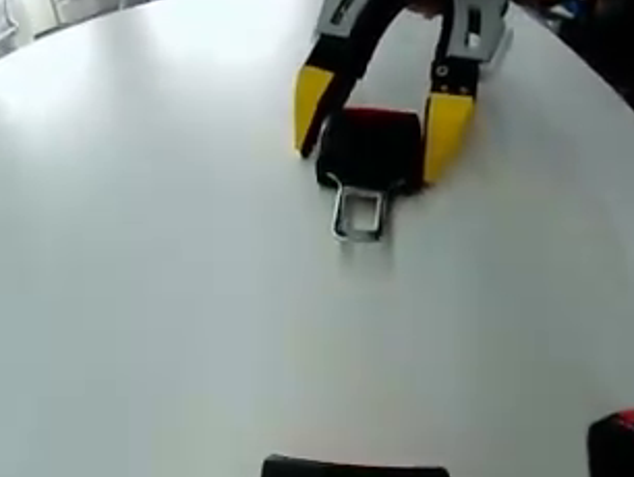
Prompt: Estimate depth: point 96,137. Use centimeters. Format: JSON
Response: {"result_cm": 28.5}

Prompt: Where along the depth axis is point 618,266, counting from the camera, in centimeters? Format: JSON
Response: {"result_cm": 18.2}

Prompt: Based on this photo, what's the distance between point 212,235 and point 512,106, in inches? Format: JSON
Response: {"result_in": 8.8}

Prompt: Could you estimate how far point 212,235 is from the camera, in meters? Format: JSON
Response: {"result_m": 0.203}

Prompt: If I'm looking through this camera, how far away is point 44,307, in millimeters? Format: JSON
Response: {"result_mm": 183}

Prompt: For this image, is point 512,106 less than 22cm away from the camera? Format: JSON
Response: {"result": false}

